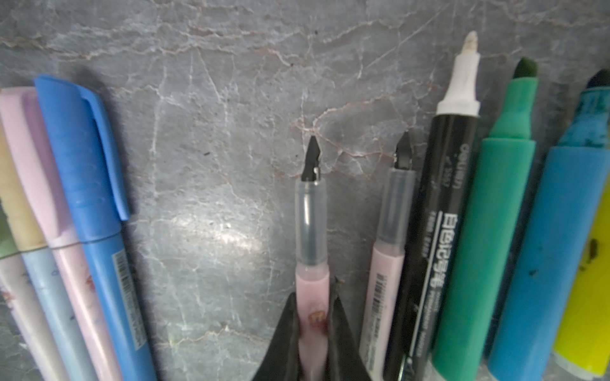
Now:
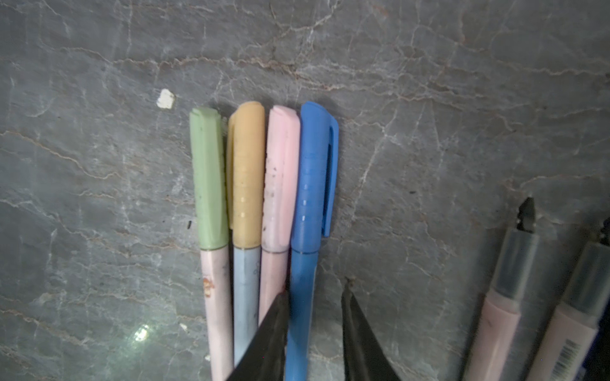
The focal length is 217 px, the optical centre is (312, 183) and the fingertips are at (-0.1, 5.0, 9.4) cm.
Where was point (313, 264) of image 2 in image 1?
[109, 251]
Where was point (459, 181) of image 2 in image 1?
[250, 131]
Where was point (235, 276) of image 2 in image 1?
[33, 281]
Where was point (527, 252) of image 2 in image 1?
[318, 204]
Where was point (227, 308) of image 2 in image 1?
[41, 316]
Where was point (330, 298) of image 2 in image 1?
[158, 283]
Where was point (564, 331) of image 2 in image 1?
[376, 267]
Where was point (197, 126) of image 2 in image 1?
out of view
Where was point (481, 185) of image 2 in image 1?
[274, 131]
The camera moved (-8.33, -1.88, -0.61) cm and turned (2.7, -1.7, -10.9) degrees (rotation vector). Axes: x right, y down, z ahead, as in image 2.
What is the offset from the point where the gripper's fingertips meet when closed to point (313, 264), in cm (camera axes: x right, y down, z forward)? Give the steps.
Match in image 1: (109, 251)
Lens distortion: small
Corrected for the turn = (109, 251) rotated by (-2.7, 1.7, 10.9) degrees = (109, 222)
Parallax in x = 109 − 313 = -204 px
Pixels from centre = 109 − 312 = -203 px
Depth = (focal length × move right − pixels from centre × move ahead) / parallax = (217 × (-8.33) − (-203) × (-0.61)) / (-204) = (-1807.61 − 123.83) / (-204) = -1931.44 / (-204) = 9.5 cm
Right of the camera = (x − centre x) × depth / focal length = (313 − 312) × 9.5 / 217 = 0.0 cm
Down from the camera = (y − centre y) × depth / focal length = (264 − 183) × 9.5 / 217 = 3.5 cm
From the fingertips = (right, down, depth) − fingertips = (0.0, 3.5, 9.5) − (-0.1, 5.0, 9.4) = (0.1, -1.5, 0.1) cm
Is that point where the fingertips would close? maybe
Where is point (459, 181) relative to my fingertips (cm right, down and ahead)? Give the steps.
Match in image 1: (250, 131)
Lens distortion: small
Corrected for the turn = (250, 131) rotated by (-2.7, 1.7, 10.9) degrees = (267, 132)
Parallax in x = 267 − 459 = -192 px
Pixels from centre = 267 − 312 = -45 px
Depth = (focal length × move right − pixels from centre × move ahead) / parallax = (217 × (-8.33) − (-45) × (-0.61)) / (-192) = (-1807.61 − 27.45) / (-192) = -1835.06 / (-192) = 9.6 cm
Right of the camera = (x − centre x) × depth / focal length = (459 − 312) × 9.6 / 217 = 6.5 cm
Down from the camera = (y − centre y) × depth / focal length = (181 − 183) × 9.6 / 217 = -0.1 cm
From the fingertips = (right, down, depth) − fingertips = (6.5, -0.1, 9.6) − (-0.1, 5.0, 9.4) = (6.6, -5.1, 0.2) cm
Is that point where the fingertips would close? no
